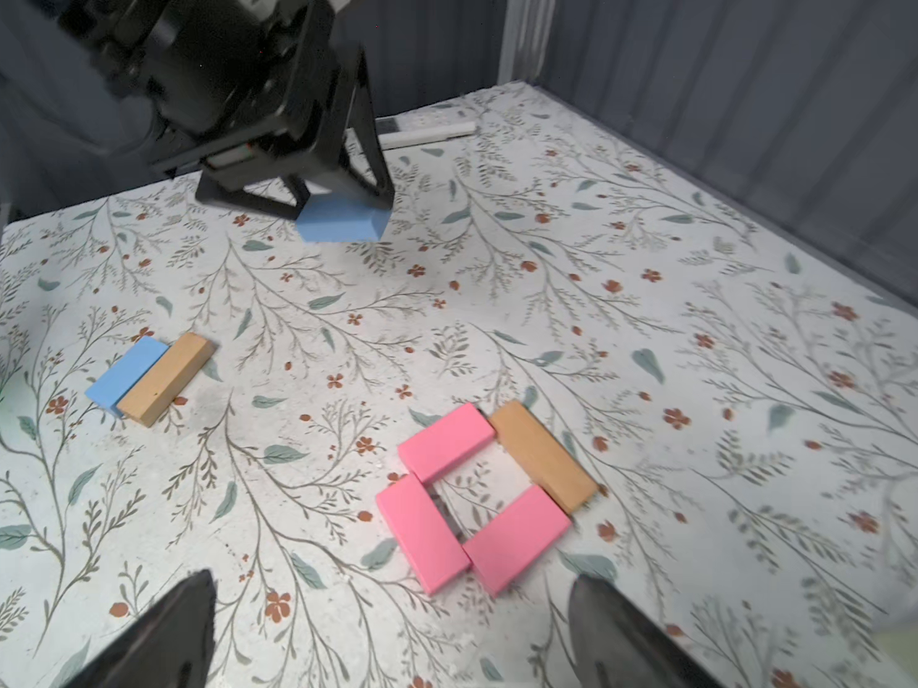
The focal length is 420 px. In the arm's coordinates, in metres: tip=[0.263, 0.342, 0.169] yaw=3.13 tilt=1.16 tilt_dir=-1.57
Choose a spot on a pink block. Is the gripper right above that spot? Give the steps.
Pink block: pixel (508, 544)
Where the gripper would land: (403, 677)
Offset right in the picture ≈ 0.060 m
Offset up in the picture ≈ 0.058 m
Picture right, in the arm's axes = (cos(yaw), sin(yaw)) = (cos(3.13), sin(3.13)) = (-1.000, 0.012)
Picture up, in the arm's axes = (-sin(yaw), cos(yaw)) = (-0.012, -1.000)
Move = offset right × picture right + offset up × picture up = 0.060 × (-1.000, 0.012) + 0.058 × (-0.012, -1.000) = (-0.061, -0.057) m
Target = tip + move = (0.263, 0.342) + (-0.061, -0.057) = (0.202, 0.285) m
Distance to move = √((-0.061)² + (-0.057)²) = 0.083 m
Lined up (within 0.02 m)? 0.083 ≥ 0.02, so no
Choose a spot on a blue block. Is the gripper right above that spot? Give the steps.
Blue block: pixel (129, 369)
Where the gripper would land: (403, 677)
Offset right in the picture ≈ -0.214 m
Offset up in the picture ≈ 0.181 m
Picture right, in the arm's axes = (cos(yaw), sin(yaw)) = (cos(3.13), sin(3.13)) = (-1.000, 0.012)
Picture up, in the arm's axes = (-sin(yaw), cos(yaw)) = (-0.012, -1.000)
Move = offset right × picture right + offset up × picture up = -0.214 × (-1.000, 0.012) + 0.181 × (-0.012, -1.000) = (0.212, -0.184) m
Target = tip + move = (0.263, 0.342) + (0.212, -0.184) = (0.475, 0.158) m
Distance to move = √(0.212² + (-0.184)²) = 0.281 m
Lined up (within 0.02 m)? 0.281 ≥ 0.02, so no
